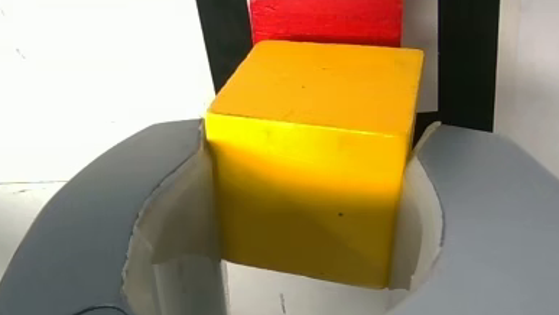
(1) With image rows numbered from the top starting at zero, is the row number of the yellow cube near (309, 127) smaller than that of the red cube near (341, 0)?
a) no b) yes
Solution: a) no
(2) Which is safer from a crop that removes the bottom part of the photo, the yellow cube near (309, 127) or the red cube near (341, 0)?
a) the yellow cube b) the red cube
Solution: b) the red cube
